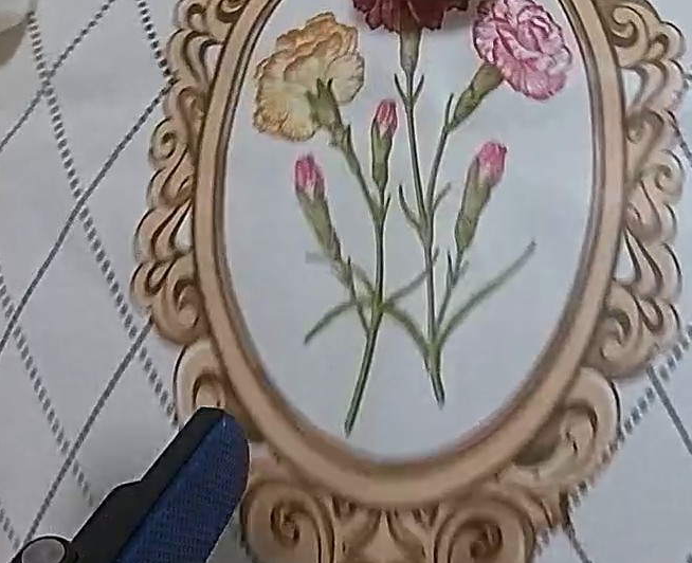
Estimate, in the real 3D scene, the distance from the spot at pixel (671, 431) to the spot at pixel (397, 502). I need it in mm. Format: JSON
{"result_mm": 108}
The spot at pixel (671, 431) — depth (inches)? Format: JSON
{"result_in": 8.7}
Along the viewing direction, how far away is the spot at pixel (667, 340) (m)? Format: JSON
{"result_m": 0.224}
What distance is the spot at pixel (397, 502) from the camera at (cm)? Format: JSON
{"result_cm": 23.7}
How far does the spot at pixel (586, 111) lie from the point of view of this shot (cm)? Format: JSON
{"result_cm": 23.3}
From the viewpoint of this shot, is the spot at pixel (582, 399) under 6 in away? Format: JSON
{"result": false}
